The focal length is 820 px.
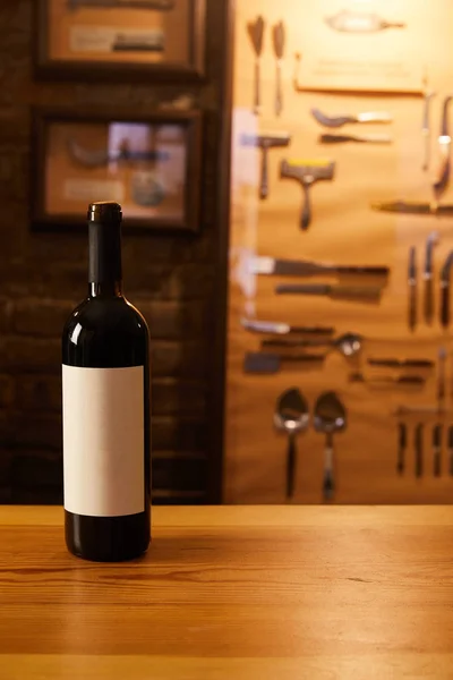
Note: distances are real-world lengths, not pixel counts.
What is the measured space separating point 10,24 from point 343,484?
4.93 ft

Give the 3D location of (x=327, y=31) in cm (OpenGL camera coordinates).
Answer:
(26, 81, -215)

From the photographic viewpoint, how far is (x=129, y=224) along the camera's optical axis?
85.5 inches

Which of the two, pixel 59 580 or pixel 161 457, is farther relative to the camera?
pixel 161 457

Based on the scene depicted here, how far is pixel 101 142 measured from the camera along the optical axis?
2178 millimetres

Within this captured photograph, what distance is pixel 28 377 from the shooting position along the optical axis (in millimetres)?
2215

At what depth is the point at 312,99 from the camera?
216cm

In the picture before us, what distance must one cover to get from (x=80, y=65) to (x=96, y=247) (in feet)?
4.86

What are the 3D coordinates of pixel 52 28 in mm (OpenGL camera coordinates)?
(-455, 814, -2150)

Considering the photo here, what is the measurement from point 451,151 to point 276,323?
0.65 m

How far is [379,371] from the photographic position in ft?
7.22

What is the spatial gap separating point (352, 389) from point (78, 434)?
1.47 m

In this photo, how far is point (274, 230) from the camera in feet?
7.16

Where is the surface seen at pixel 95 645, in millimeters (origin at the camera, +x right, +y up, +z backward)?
(-103, -240, -646)

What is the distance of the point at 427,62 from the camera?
7.07 feet

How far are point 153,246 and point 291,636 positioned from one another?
161 cm

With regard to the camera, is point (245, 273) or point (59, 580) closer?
point (59, 580)

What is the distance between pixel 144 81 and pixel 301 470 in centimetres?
111

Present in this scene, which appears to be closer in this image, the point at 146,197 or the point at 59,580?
the point at 59,580

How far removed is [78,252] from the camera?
2.20 m

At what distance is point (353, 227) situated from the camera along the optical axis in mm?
2178
